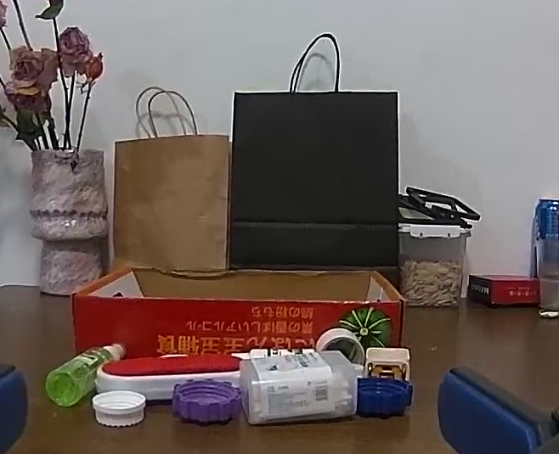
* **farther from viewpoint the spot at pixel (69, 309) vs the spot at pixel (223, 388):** The spot at pixel (69, 309)
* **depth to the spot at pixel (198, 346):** 605 mm
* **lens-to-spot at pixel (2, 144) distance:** 1116 mm
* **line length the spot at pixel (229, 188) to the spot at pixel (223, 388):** 540 mm
